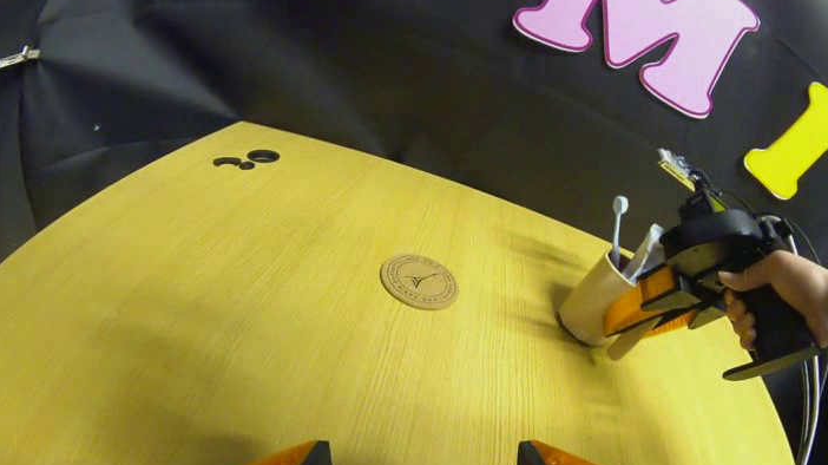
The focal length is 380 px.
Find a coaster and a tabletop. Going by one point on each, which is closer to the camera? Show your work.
Coaster: at (419, 281), depth ≈ 42.1 cm
Tabletop: at (243, 369), depth ≈ 26.3 cm
Depths: 26.3 < 42.1
Closer to the camera: tabletop
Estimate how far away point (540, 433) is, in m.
0.303
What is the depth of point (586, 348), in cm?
42.3
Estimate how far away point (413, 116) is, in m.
0.564
